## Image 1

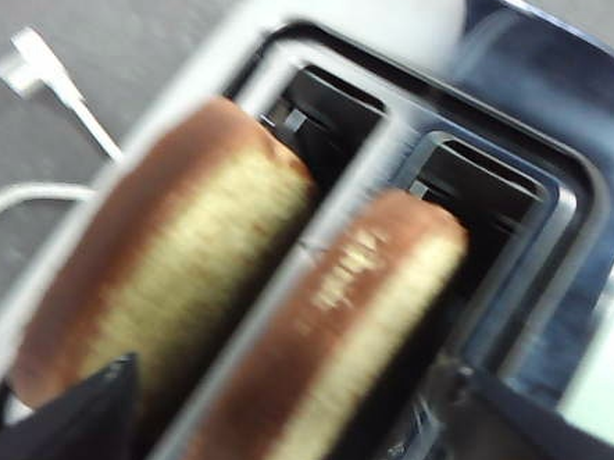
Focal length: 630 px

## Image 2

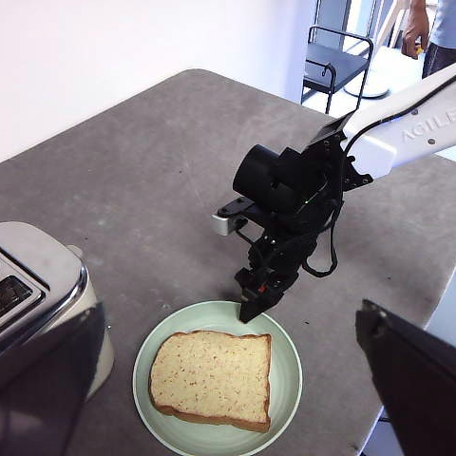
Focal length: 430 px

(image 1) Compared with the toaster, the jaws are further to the left in the image.
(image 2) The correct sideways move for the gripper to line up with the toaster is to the left.
